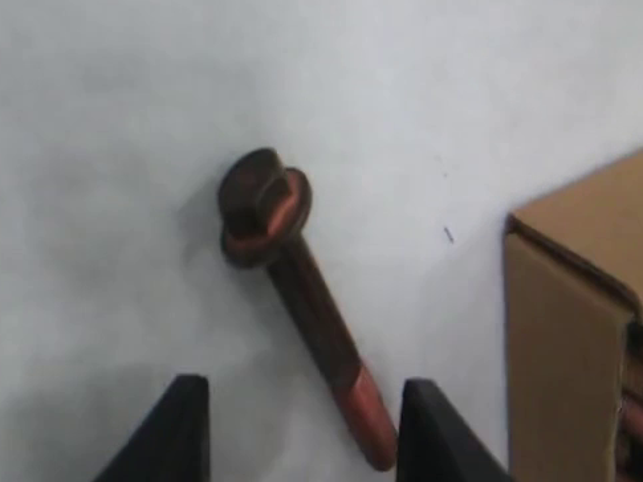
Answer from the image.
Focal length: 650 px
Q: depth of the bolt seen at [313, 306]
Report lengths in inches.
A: 4.8
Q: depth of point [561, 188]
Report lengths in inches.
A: 6.0
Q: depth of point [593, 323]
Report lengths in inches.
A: 5.0
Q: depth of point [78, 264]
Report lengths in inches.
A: 4.5
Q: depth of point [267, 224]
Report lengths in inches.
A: 4.3
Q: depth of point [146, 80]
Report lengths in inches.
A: 4.3
